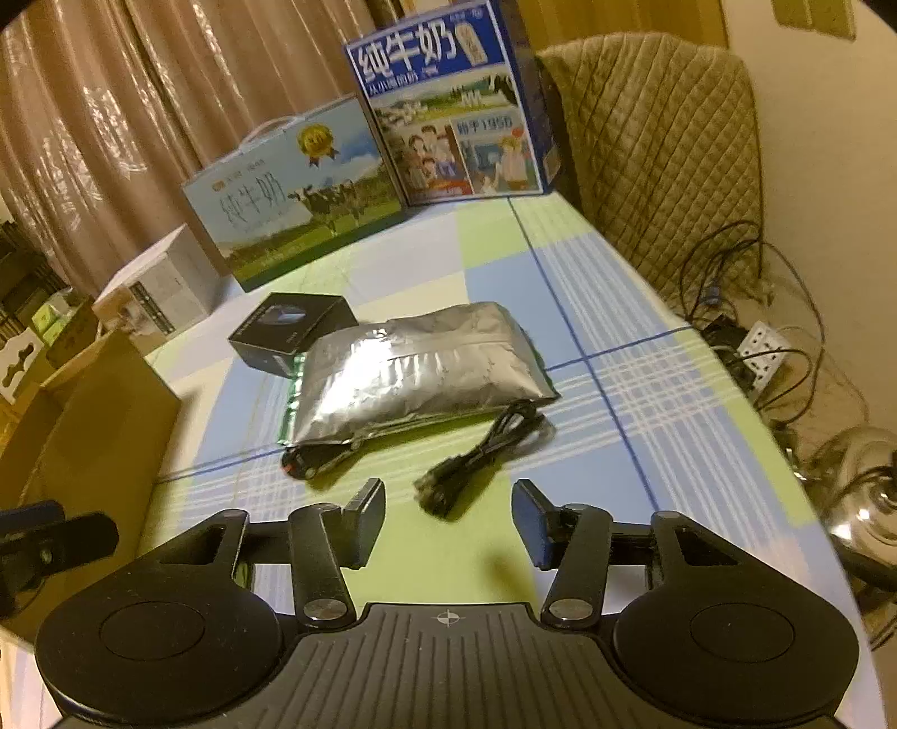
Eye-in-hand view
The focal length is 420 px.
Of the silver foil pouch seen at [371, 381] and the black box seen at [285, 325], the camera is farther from the black box.
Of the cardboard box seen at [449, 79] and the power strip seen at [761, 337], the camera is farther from the power strip.
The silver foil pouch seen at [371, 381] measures 8 centimeters across.
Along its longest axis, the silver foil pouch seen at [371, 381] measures 18 centimeters.
